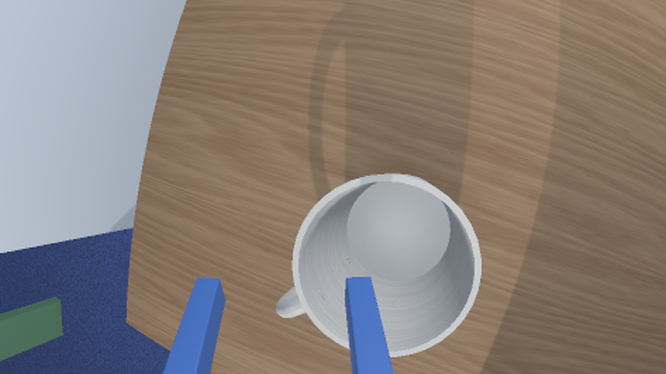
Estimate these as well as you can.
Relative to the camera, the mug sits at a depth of 0.249 meters.
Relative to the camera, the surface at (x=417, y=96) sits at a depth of 0.239 meters.
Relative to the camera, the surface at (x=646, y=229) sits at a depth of 0.184 meters.
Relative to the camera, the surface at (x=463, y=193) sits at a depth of 0.233 meters.
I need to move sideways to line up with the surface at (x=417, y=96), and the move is 0.091 meters to the right.
